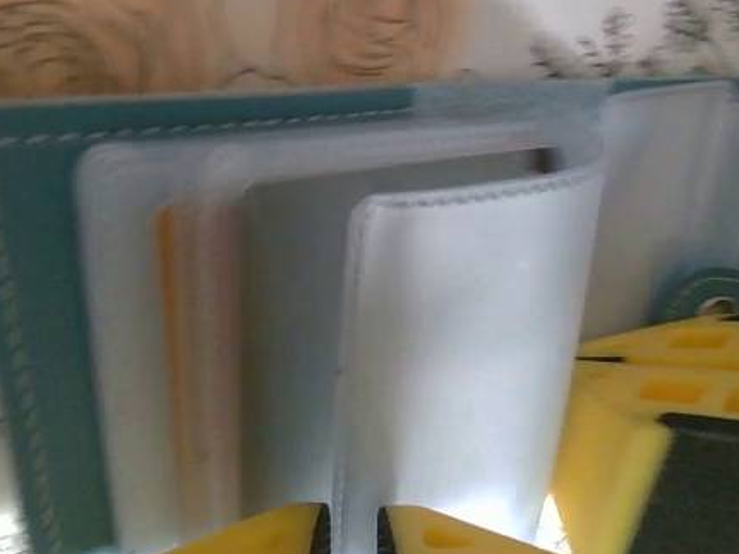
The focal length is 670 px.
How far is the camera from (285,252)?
3.36 inches

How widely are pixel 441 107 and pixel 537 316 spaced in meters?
0.034

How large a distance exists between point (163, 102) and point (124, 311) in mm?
26

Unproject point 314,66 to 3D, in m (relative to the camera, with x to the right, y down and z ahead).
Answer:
(-0.007, -0.028, 0.090)

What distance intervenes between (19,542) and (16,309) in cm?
3.9

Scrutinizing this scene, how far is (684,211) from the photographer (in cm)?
13.9

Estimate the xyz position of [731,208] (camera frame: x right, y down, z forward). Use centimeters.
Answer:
(7.8, -1.5, 14.6)

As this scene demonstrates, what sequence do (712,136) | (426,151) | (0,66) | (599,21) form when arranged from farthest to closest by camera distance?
(712,136)
(599,21)
(426,151)
(0,66)

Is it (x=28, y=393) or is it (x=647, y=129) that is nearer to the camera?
(x=28, y=393)

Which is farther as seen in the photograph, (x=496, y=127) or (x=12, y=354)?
(x=496, y=127)

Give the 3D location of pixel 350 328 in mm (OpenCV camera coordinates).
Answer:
(-3, 7, 88)

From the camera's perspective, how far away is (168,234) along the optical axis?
0.262ft

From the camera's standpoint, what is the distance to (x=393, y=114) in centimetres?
9.5

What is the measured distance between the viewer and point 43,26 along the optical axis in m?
0.072

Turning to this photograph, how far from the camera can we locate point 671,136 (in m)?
0.130

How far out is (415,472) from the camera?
9.8 cm

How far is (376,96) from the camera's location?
0.094 m

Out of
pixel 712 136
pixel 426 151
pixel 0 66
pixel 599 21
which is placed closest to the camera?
pixel 0 66

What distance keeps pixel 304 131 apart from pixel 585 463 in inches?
2.79

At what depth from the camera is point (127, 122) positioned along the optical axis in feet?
0.253

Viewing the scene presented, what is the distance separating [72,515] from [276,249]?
4.8cm

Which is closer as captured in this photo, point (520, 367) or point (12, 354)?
point (12, 354)

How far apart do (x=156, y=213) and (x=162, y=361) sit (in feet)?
0.065
